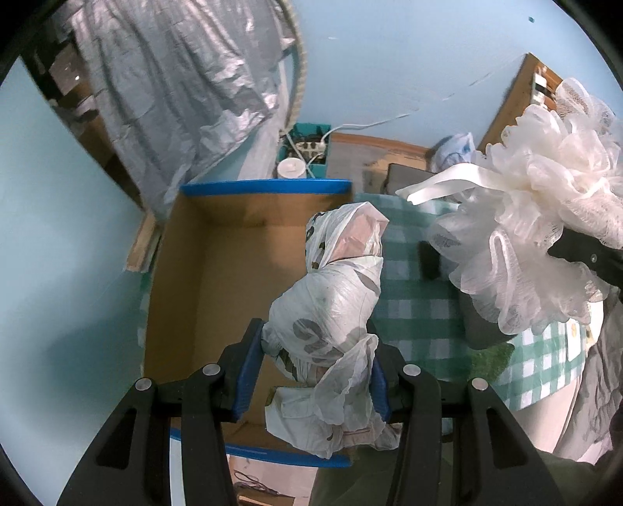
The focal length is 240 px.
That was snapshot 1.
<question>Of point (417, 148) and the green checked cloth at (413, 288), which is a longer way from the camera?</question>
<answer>point (417, 148)</answer>
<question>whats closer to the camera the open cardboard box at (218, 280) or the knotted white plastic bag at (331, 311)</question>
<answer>knotted white plastic bag</answer>
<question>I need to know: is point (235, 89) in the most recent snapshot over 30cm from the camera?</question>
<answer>yes</answer>
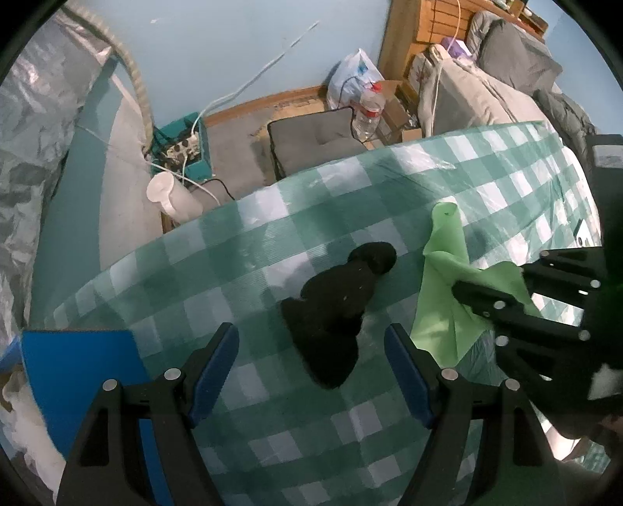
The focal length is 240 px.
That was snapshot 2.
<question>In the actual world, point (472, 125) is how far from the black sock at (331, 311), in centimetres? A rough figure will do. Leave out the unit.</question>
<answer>85</answer>
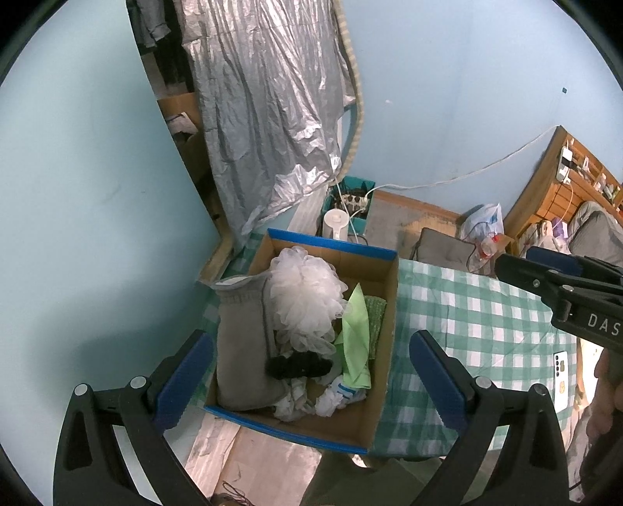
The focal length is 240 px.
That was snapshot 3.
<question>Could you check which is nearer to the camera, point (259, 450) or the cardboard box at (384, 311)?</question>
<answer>cardboard box at (384, 311)</answer>
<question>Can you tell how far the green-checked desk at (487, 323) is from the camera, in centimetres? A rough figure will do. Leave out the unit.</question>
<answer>39</answer>
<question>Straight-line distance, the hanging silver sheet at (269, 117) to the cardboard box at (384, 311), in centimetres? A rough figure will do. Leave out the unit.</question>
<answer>44</answer>
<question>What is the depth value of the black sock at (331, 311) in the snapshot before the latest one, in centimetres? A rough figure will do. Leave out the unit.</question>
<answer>12</answer>
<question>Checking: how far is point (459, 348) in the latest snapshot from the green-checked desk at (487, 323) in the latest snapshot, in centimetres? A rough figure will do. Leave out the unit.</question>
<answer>10</answer>
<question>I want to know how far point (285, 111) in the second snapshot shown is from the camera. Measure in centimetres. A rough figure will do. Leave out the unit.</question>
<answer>102</answer>
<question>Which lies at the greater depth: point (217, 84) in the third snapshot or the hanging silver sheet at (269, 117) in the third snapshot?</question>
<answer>hanging silver sheet at (269, 117) in the third snapshot</answer>
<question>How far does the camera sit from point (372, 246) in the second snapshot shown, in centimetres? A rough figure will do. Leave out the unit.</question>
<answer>14</answer>
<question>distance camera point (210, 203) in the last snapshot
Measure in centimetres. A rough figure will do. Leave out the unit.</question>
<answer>54</answer>
